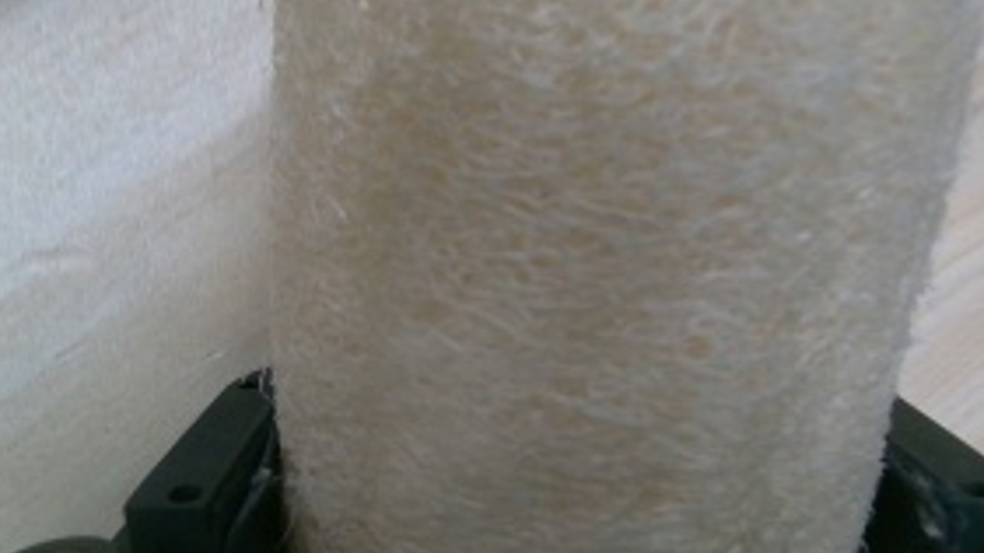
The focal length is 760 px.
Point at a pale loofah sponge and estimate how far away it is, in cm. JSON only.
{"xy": [618, 138], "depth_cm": 5.0}
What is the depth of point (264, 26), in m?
0.100
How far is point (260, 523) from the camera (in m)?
0.074
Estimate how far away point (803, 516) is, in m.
0.062
